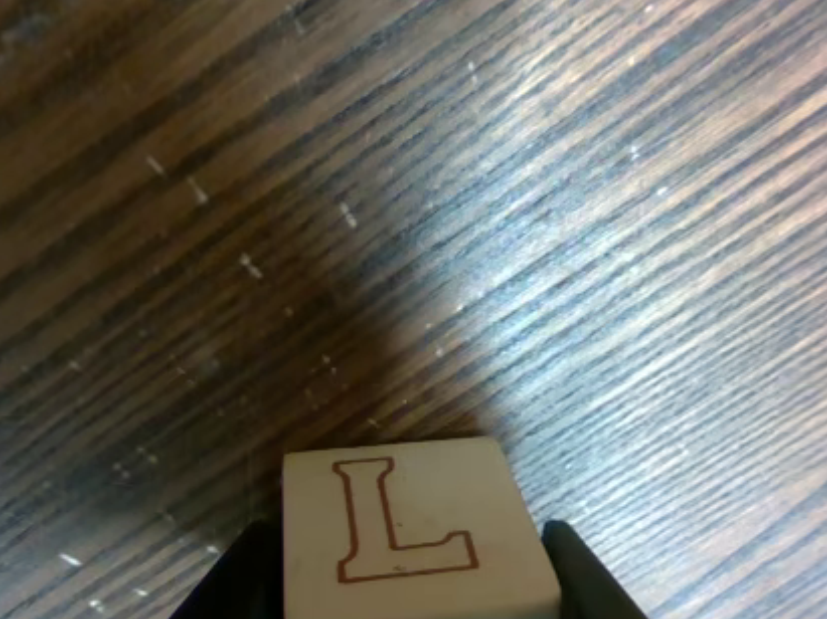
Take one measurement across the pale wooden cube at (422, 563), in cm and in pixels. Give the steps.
Actual size: about 3.2 cm
Edges: (286, 563), (550, 563)
Apparent size = 550 - 286 = 264 px
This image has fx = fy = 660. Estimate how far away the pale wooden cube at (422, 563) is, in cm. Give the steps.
Distance = focal length * actual size / apparent size = 660 * 3.2 / 264 = 8.0 cm
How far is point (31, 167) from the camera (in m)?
0.07
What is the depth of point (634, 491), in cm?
11.2
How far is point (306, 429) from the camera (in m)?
0.09
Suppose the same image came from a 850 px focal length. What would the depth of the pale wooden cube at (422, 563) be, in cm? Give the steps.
Distance = focal length * actual size / apparent size = 850 * 3.2 / 264 = 10.3 cm
